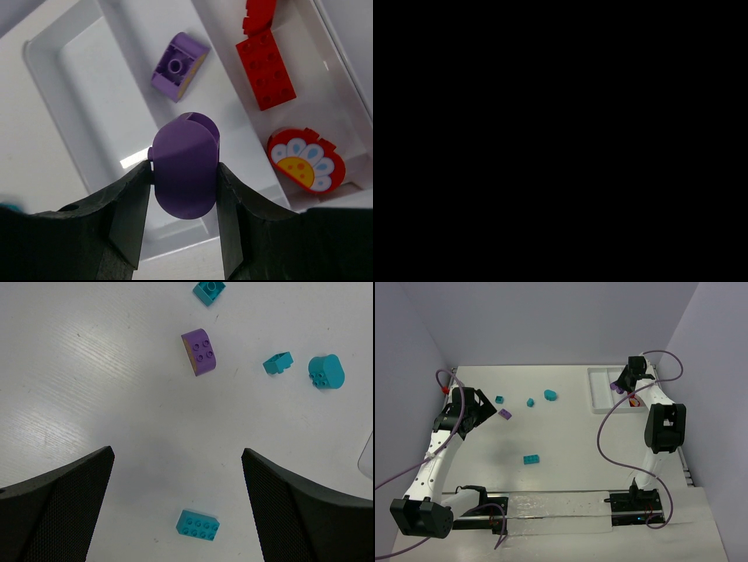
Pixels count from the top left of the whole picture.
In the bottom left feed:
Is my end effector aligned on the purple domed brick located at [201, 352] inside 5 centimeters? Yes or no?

no

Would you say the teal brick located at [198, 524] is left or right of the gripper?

right

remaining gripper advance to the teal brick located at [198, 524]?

2.4 centimeters

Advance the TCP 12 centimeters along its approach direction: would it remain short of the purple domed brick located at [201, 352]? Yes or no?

yes

